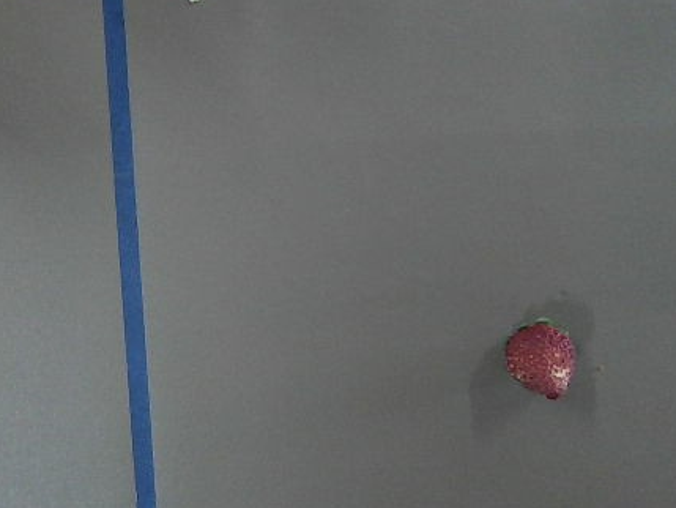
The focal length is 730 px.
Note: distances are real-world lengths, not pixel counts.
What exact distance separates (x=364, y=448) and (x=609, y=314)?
13.4 cm

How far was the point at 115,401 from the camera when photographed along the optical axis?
1.163 ft

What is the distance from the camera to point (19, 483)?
1.175 ft

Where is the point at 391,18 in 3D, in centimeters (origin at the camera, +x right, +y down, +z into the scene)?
(2.4, -10.8, 33.6)

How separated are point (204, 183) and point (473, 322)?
0.144m

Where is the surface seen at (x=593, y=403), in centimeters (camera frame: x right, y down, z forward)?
(12.3, 7.2, 36.3)

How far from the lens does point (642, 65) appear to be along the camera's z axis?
0.343 m

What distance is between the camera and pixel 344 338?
35.5 cm

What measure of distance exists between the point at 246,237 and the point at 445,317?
0.102 meters

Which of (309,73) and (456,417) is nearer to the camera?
(309,73)

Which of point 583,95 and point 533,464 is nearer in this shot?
point 583,95

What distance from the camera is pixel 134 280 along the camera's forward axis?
347 millimetres

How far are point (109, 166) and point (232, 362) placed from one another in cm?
11.0

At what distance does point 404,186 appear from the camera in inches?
13.63

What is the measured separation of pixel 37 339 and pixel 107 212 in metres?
0.072

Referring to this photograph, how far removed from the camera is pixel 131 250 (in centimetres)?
34.5

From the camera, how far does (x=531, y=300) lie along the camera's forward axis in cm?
35.6

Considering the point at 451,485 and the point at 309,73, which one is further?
the point at 451,485

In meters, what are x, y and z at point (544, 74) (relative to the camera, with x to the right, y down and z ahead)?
(0.095, -0.082, 0.342)

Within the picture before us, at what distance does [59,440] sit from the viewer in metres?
0.356

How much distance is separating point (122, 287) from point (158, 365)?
1.64 inches
